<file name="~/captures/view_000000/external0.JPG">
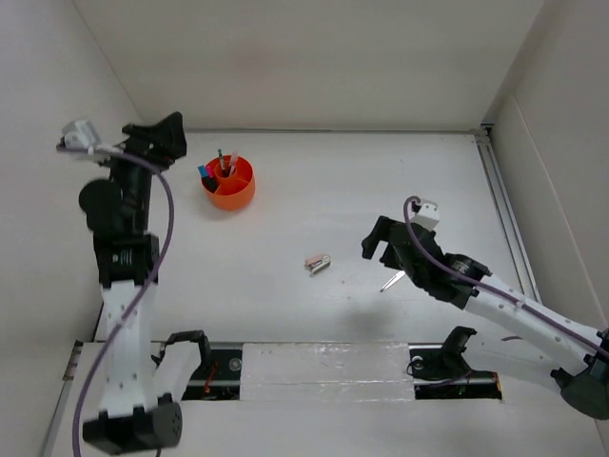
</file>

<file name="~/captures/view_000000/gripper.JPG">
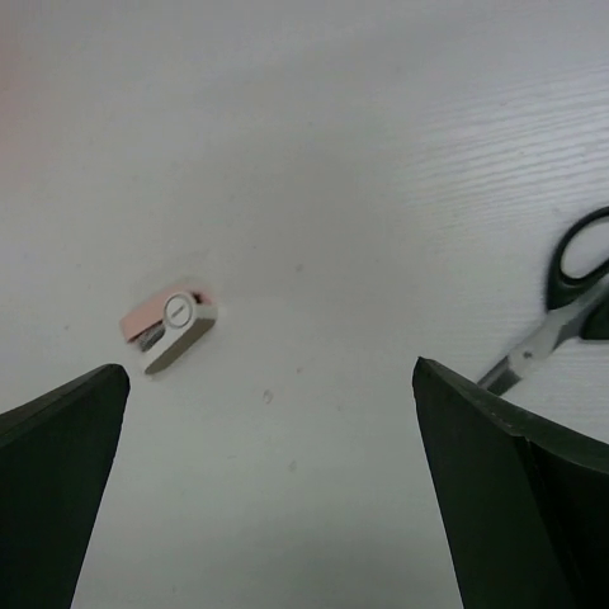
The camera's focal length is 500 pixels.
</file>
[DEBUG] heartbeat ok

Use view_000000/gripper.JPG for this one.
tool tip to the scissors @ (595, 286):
19.2 centimeters
